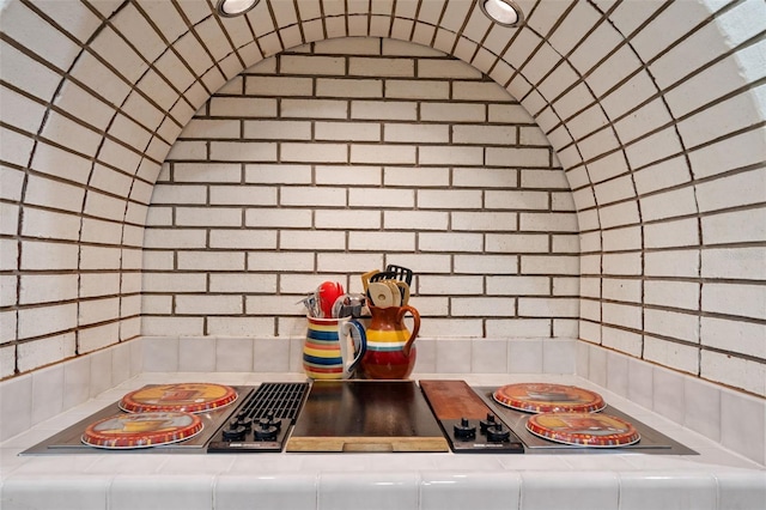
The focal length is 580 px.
**What depth does the camera see the white painted brick located at (206, 172) at?
1. 0.88m
2. 3.45m
3. 1.74m
4. 0.44m**
3

**If I drew a straight line from the ceramic pitcher located at (390, 344) to the white painted brick located at (206, 172), how long would it be?
1. 0.75m
2. 1.14m
3. 0.49m
4. 0.32m**
1

**Checking: how far is the pitcher handle located at (357, 342) from my camera right now?
1. 1.58m
2. 3.08m**
1

**Depth to point (697, 42), please.
1. 0.41m
2. 0.68m
3. 1.12m
4. 1.86m**
3

**what's the real distance point (697, 42) to the decorative plate located at (141, 430)
1. 0.94m
2. 1.33m**
2

**At what distance from the camera does the decorative plate located at (141, 430) appear?
1. 0.80m
2. 1.18m**
2

